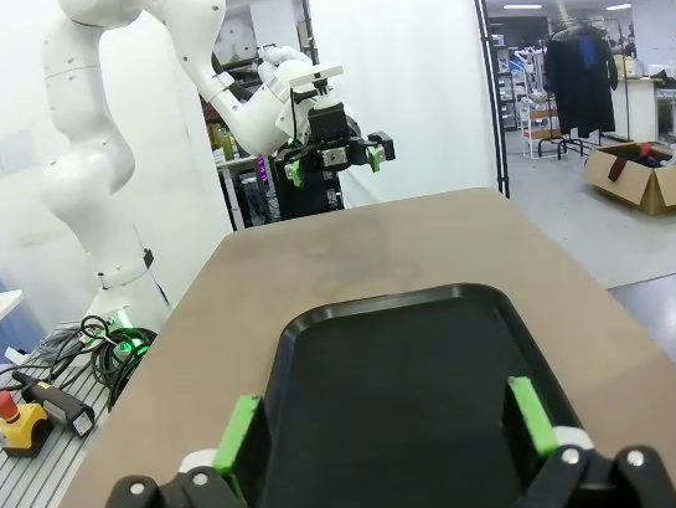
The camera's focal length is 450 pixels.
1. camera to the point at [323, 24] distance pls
Looks like 80.8 inches.
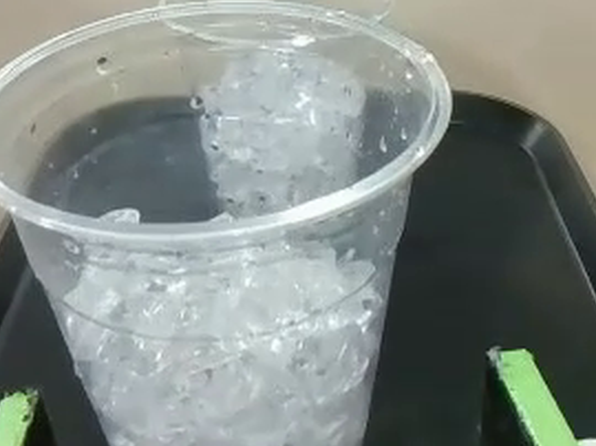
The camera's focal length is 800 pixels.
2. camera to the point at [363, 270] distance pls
Looks like 5.6 inches.
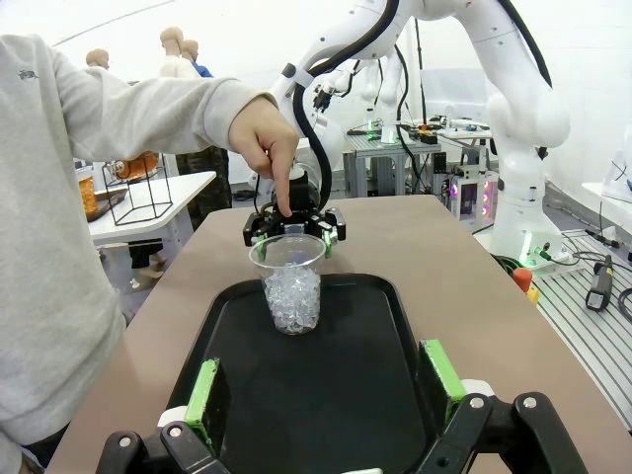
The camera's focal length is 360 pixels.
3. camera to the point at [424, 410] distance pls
Looks like 12.2 inches.
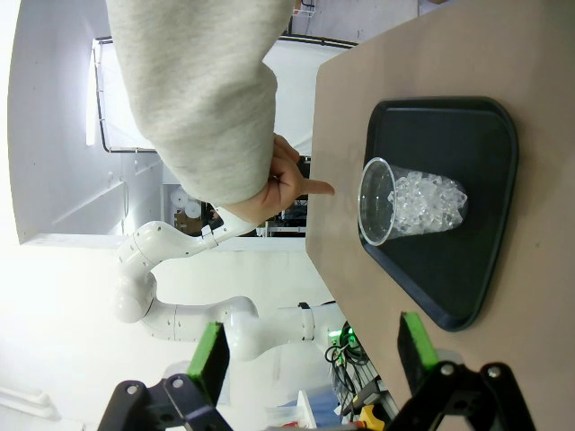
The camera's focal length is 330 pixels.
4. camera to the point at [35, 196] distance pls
Looks like 79.4 inches.
